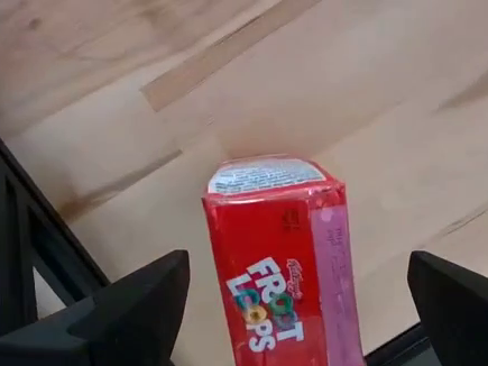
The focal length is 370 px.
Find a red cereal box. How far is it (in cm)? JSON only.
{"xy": [285, 275], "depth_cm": 11.0}
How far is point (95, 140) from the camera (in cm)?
21.2
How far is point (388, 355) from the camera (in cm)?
26.2
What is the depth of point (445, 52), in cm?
22.6
